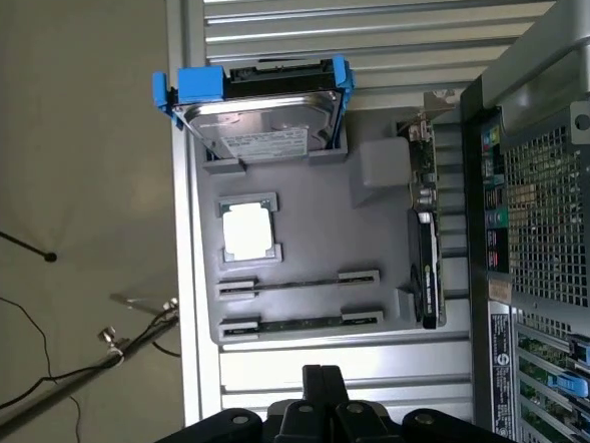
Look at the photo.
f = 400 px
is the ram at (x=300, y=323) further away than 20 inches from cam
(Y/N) N
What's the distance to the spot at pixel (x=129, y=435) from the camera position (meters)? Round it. Roughly 1.19 meters
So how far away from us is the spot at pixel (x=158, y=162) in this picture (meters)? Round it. Roughly 1.25 meters
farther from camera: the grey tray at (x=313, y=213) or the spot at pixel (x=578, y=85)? The grey tray at (x=313, y=213)
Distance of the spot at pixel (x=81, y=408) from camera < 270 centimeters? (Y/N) Y
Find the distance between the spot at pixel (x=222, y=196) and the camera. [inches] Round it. Roughly 14 inches
